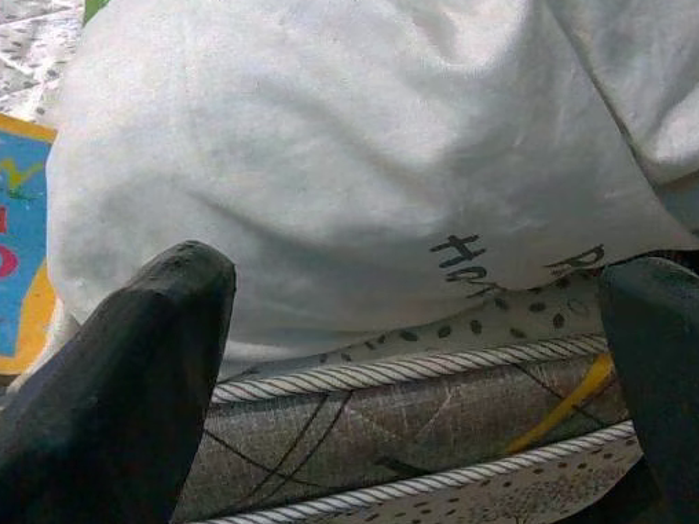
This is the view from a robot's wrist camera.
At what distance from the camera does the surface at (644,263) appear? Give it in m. Approx. 0.095 m
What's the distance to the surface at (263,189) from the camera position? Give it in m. Approx. 0.197 m
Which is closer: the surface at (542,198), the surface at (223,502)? The surface at (542,198)
